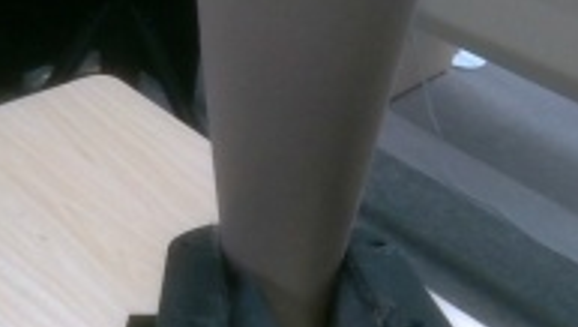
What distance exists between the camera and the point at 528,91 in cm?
239.1

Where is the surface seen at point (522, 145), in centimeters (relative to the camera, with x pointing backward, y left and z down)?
(-208.8, -70.2, -4.8)

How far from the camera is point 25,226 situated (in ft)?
1.63

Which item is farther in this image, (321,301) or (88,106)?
(88,106)

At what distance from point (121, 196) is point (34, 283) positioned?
120 mm

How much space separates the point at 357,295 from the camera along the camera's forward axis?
8.6 cm

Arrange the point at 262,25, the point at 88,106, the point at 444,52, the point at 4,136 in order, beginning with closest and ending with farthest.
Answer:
the point at 262,25
the point at 4,136
the point at 88,106
the point at 444,52

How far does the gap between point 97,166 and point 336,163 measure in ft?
1.73

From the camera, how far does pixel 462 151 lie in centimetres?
199.5

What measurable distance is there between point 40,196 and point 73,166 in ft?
0.16

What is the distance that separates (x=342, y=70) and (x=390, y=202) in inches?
66.29

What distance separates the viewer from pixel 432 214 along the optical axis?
172.6 centimetres

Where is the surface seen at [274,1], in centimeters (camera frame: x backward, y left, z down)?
(-6.7, 0.2, -1.6)

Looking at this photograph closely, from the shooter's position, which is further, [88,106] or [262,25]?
[88,106]

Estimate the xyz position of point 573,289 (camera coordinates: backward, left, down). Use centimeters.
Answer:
(-159.3, -66.6, 30.0)

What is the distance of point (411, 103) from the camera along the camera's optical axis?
85.40 inches

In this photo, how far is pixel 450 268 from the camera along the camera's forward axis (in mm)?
1569

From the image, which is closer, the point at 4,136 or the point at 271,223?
the point at 271,223

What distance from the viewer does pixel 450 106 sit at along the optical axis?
220.2 centimetres

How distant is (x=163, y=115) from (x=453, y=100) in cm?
172.2

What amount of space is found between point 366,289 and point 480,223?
1.72 metres

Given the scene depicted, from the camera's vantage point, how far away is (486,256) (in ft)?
5.34

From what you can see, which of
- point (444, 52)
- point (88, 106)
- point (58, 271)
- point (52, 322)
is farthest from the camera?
point (444, 52)
